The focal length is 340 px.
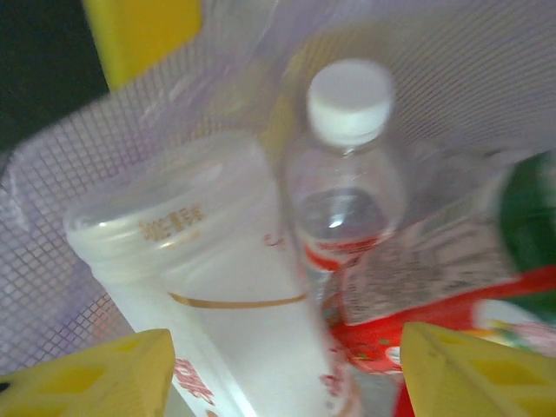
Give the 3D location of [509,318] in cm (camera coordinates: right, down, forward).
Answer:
(7.0, 3.3, 10.2)

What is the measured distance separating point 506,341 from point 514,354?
4.4 centimetres

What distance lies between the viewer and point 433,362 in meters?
0.074

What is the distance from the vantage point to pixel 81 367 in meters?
0.071

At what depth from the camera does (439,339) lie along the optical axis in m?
0.078

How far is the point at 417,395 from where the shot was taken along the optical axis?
84 mm

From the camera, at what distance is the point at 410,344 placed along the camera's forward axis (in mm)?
86

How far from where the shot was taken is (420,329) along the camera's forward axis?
8.4 cm

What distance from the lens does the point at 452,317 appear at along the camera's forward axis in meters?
0.114

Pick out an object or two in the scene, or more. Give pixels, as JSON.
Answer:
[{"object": "white-capped bottle", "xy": [347, 182]}, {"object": "milky white bottle", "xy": [208, 294]}]

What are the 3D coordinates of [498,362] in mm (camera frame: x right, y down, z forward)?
(46, 32, 70)

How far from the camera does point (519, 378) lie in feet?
0.223
